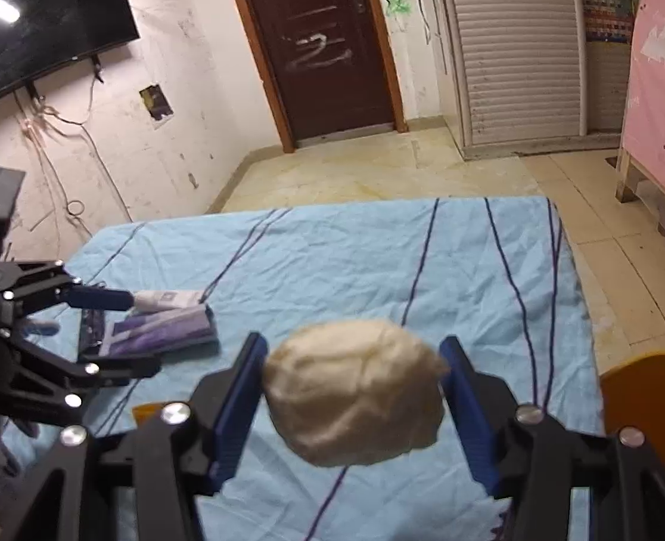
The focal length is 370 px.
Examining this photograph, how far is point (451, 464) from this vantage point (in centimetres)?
14.6

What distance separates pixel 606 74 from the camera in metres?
1.387

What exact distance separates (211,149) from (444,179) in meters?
1.413

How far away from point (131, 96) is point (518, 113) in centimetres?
194.7

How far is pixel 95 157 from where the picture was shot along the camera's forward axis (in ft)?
3.932

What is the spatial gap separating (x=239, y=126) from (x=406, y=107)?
3.984 feet

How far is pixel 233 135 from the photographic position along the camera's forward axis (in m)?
2.431

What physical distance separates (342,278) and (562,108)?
6.510ft

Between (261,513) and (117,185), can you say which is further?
(117,185)

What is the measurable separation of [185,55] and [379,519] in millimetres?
2390

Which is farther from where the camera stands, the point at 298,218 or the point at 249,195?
the point at 249,195

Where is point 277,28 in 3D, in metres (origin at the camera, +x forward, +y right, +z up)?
(2.040, -0.385, 1.596)

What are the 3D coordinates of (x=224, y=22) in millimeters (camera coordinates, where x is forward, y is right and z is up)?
(1981, -753, 1642)

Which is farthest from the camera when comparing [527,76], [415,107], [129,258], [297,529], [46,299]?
[415,107]

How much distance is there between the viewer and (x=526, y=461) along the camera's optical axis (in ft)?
0.197

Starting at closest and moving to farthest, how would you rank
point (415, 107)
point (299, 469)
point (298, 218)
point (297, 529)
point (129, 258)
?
1. point (297, 529)
2. point (299, 469)
3. point (298, 218)
4. point (129, 258)
5. point (415, 107)

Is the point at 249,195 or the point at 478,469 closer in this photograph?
the point at 478,469

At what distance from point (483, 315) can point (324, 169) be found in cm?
212.4

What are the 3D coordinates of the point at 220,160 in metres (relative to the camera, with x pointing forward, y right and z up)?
(2.236, -0.732, 0.707)

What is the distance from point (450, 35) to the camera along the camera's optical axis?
1.437m

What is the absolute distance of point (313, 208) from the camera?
33.9cm

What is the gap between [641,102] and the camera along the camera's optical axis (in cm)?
92.5

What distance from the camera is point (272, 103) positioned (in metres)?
2.351
